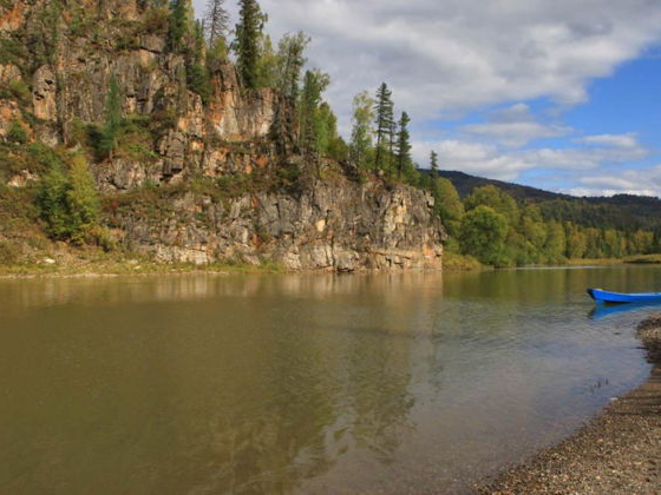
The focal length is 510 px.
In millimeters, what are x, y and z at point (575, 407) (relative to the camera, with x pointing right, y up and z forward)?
(8212, -5363, 16861)

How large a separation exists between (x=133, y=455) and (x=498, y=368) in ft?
50.5

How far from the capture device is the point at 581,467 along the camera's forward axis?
37.8 feet

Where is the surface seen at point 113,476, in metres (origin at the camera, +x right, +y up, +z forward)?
(-4.89, -5.19, 11.59)

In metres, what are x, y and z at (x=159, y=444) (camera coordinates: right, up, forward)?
(-4.46, -5.18, 13.39)

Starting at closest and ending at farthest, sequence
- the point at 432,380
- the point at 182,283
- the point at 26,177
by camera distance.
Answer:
the point at 432,380 < the point at 182,283 < the point at 26,177

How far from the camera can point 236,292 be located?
50833 mm

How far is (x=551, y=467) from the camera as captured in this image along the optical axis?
11706 millimetres

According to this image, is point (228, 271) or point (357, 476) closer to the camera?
point (357, 476)

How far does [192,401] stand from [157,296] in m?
30.5

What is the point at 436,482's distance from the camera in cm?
1130

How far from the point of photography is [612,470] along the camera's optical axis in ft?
36.7

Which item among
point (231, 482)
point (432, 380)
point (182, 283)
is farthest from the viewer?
point (182, 283)

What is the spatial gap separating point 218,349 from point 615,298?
3796cm

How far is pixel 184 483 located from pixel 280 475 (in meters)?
2.11

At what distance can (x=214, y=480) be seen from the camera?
1140 centimetres

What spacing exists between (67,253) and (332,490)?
65821 mm

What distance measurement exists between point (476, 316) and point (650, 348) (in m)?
13.0

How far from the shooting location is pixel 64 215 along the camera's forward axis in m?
69.1

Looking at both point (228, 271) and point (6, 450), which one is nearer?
point (6, 450)

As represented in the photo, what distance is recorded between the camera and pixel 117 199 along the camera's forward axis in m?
76.2

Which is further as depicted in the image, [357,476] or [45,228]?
[45,228]

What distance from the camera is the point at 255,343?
26.5 meters
